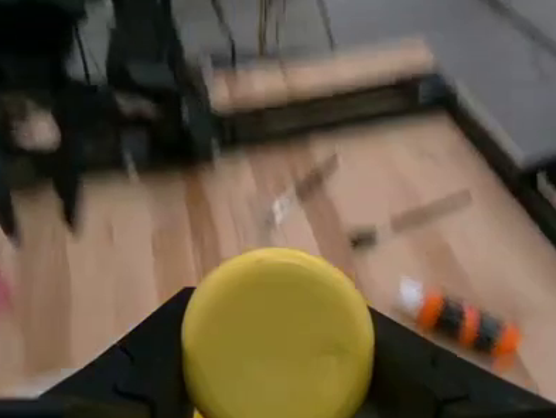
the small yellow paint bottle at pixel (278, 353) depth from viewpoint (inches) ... 3.0
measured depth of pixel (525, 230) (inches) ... 20.1
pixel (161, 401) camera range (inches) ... 2.4
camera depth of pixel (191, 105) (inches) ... 22.5
